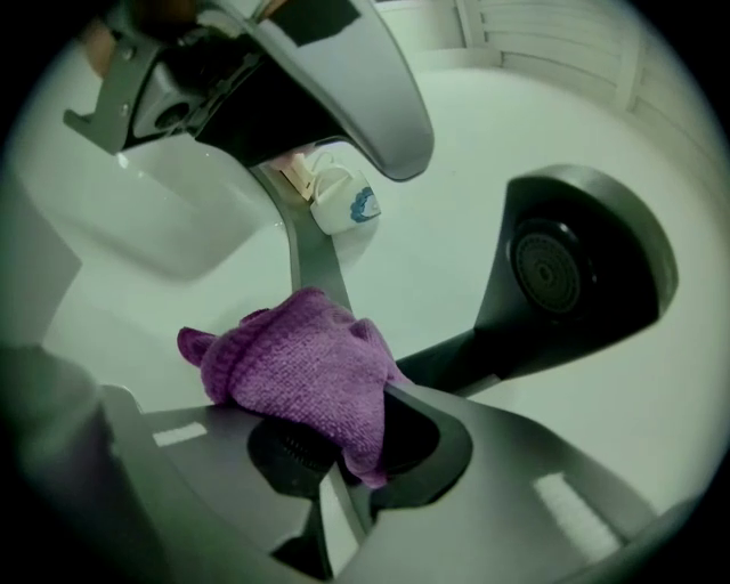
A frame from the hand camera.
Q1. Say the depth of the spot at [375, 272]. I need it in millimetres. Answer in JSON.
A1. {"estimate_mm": 241}

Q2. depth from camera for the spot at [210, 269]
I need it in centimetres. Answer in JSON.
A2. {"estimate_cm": 15.8}

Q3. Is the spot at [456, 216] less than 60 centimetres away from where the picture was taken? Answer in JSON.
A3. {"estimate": true}

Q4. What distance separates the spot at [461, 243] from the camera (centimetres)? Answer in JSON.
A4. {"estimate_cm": 20.9}

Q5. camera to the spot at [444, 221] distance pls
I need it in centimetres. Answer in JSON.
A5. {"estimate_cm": 23.0}

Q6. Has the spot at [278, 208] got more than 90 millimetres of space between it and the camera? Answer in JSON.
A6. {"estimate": true}

